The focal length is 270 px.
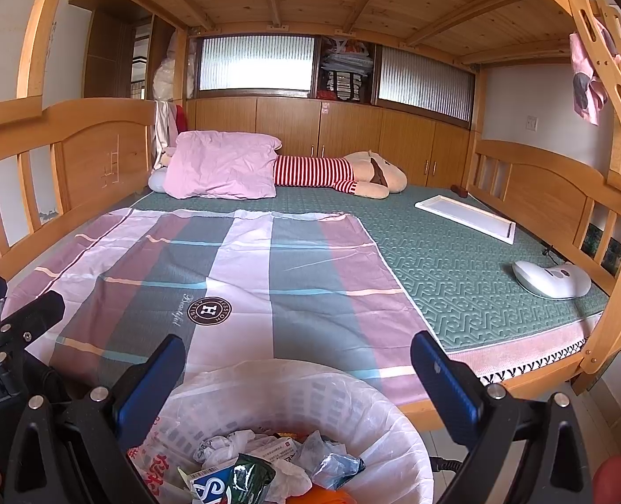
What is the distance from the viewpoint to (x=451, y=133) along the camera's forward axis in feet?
5.061

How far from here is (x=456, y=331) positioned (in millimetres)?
455

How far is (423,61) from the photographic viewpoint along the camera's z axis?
134.8cm

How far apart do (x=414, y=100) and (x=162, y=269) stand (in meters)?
1.721

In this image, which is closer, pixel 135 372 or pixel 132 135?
pixel 135 372

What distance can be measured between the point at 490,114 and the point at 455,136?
1.041ft

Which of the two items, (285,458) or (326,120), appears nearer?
(285,458)

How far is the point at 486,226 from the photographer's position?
104.6cm

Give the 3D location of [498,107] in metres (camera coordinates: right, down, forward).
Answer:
(1.216, -0.934, 1.250)

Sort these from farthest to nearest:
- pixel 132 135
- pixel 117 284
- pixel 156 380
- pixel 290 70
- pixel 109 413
pixel 290 70 → pixel 132 135 → pixel 117 284 → pixel 156 380 → pixel 109 413

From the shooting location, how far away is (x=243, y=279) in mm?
556

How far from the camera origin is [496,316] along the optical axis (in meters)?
0.496

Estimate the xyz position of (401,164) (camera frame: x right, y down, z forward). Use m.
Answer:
(0.589, -0.566, 1.631)

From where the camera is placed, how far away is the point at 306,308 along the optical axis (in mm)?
491

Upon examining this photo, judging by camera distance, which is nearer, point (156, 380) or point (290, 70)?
point (156, 380)

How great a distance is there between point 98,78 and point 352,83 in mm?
2318

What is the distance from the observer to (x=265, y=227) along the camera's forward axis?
31.39 inches

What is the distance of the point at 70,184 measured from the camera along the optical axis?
0.596m

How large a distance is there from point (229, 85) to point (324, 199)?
40.82 inches

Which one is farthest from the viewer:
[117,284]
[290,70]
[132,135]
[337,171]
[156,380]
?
[290,70]

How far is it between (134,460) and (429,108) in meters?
2.021

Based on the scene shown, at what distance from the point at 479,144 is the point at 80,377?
2132 millimetres

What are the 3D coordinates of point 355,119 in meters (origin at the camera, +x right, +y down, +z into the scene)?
(0.277, -0.801, 1.501)
